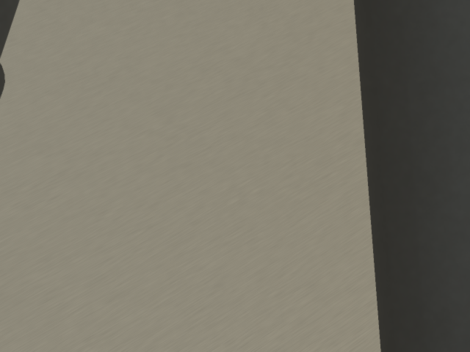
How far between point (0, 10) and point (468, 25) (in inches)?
12.59

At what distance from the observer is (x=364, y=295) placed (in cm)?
140.9

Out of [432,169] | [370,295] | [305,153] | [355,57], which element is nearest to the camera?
[432,169]

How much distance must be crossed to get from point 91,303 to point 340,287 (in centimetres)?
18.9

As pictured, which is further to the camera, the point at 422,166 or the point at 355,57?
the point at 355,57

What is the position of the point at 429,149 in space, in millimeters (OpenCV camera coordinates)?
(69, -9, 664)

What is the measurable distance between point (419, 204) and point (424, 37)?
62 millimetres

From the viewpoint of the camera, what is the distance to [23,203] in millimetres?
1584

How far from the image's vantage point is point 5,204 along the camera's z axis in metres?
1.584

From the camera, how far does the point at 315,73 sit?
72.86 inches

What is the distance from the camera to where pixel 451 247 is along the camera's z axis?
67.4 cm

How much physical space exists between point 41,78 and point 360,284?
21.77 inches

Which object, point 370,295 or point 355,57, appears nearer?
point 370,295

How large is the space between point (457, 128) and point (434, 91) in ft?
0.052

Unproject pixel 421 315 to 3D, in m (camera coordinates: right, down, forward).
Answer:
(0.068, 0.051, 0.688)

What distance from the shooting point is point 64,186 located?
1.614 m

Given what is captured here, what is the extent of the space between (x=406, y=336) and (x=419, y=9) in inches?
5.03

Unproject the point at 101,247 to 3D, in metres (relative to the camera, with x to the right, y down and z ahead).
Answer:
(-0.107, 0.057, 1.500)

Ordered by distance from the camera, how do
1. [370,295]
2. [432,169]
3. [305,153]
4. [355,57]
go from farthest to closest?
[355,57] → [305,153] → [370,295] → [432,169]

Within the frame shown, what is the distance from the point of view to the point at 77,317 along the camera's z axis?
139.1 cm

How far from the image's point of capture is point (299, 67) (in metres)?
1.869

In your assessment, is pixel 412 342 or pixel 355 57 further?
pixel 355 57

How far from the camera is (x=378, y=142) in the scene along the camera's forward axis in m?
0.677
